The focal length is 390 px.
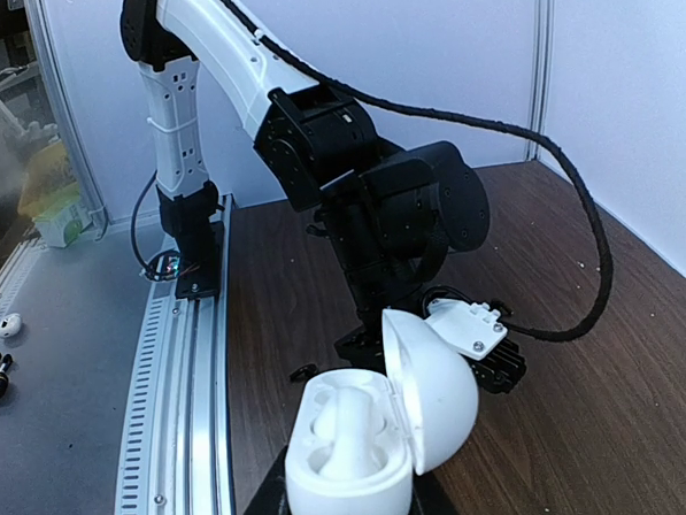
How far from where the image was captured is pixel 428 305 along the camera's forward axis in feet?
0.968

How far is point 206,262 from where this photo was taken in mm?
582

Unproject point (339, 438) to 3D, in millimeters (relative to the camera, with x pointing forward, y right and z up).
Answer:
(65, -1, -33)

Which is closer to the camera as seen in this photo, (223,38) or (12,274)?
(223,38)

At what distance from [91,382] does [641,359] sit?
27.62 inches

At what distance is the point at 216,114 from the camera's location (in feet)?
2.256

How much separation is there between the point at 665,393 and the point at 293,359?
454mm

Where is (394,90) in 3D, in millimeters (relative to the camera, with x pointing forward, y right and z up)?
(728, 103, 334)

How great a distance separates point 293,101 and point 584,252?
0.524 meters

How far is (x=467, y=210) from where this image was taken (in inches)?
9.19

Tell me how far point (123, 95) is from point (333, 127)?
22.82 inches

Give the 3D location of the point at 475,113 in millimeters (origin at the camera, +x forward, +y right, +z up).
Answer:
(793, 293, 320)

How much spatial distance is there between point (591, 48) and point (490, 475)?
0.764 metres

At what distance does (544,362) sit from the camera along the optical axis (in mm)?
399

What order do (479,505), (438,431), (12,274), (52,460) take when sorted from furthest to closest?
(12,274) → (52,460) → (479,505) → (438,431)

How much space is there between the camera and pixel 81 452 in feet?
1.104

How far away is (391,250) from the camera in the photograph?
25.9 centimetres

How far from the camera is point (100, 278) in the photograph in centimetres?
59.8

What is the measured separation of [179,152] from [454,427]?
0.468 m

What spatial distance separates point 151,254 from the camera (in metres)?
0.639

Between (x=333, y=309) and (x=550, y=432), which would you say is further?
(x=333, y=309)

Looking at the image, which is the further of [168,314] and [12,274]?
[12,274]

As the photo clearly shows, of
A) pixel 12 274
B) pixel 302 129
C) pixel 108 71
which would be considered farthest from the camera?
pixel 12 274
